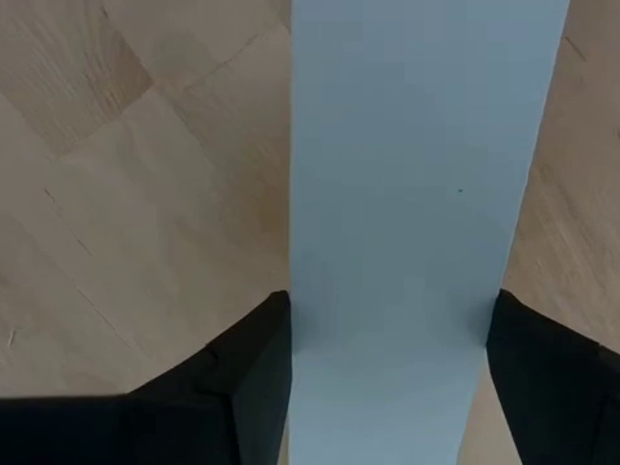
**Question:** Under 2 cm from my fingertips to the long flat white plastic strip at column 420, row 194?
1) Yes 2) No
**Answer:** 2

